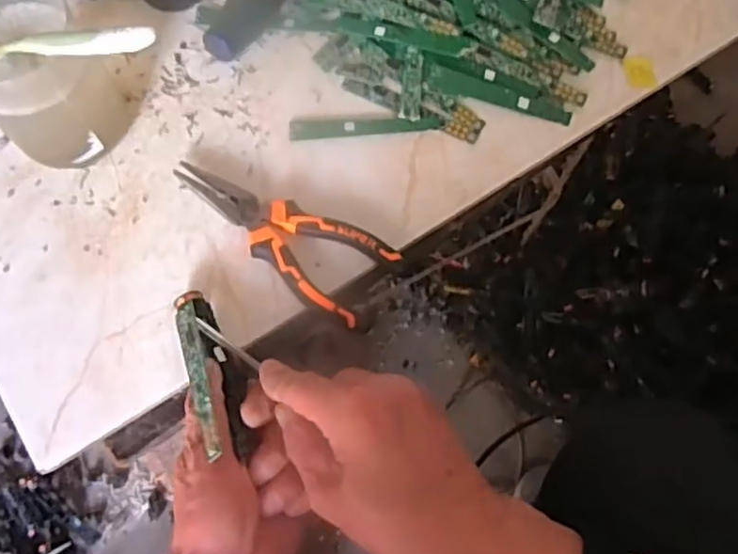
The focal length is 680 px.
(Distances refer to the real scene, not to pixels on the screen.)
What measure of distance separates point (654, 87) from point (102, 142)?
1.207ft

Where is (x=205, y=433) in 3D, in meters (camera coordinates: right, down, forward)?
(-0.083, 0.080, 0.346)

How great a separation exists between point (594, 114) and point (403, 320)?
1.462 feet

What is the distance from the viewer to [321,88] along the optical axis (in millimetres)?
457

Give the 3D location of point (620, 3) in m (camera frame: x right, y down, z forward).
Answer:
(0.181, -0.197, 0.483)

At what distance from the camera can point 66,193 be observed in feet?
1.41

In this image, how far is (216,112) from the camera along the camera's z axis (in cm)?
45.3

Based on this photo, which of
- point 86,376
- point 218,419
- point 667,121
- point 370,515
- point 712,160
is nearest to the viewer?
point 370,515

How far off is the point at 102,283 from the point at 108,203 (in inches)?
2.08

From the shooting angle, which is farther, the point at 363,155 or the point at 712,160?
the point at 712,160

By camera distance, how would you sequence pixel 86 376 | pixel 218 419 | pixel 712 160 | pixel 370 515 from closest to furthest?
pixel 370 515 → pixel 218 419 → pixel 86 376 → pixel 712 160

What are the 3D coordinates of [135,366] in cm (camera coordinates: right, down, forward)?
(-13.7, 5.3, 40.1)

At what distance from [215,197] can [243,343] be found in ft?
0.31

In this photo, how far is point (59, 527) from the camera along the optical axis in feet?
2.52

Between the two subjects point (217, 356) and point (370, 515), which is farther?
point (217, 356)

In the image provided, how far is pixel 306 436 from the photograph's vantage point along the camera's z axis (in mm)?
334

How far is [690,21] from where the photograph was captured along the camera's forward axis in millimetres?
479

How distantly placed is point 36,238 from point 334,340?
1.516ft

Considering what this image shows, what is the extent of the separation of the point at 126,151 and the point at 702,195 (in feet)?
2.10

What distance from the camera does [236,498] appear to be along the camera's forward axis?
1.116 ft

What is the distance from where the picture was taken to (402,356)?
0.84 metres

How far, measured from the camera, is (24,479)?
0.78 m

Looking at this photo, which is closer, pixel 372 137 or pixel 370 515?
pixel 370 515
